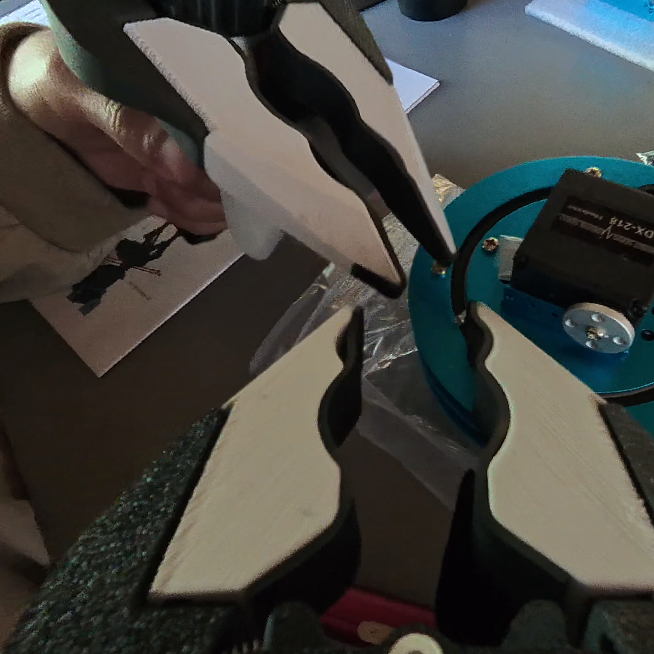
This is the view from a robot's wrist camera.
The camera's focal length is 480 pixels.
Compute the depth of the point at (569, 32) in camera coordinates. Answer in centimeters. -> about 33.2 cm
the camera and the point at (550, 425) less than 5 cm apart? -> no
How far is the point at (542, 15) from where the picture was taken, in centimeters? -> about 34.5 cm
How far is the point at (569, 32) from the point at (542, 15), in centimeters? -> about 2.6 cm
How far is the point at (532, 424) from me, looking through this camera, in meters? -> about 0.082 m
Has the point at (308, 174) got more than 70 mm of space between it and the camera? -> yes
